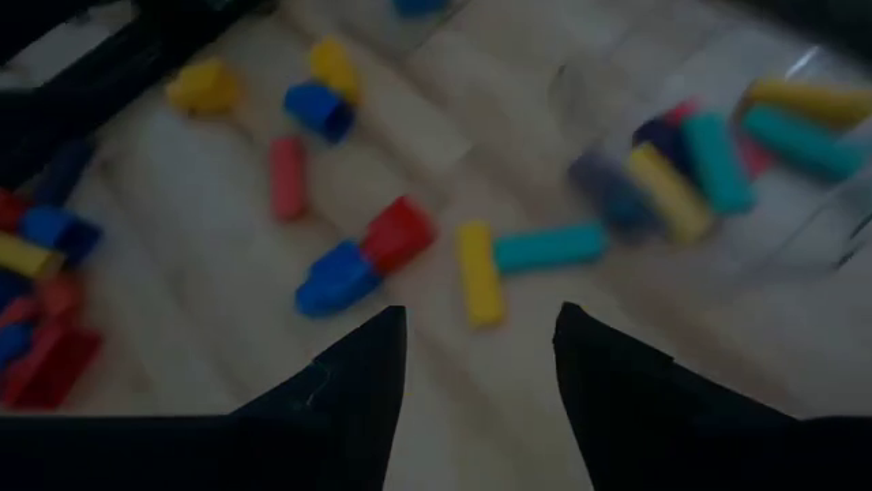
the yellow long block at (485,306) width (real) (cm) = 2.4
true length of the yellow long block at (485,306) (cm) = 7.5
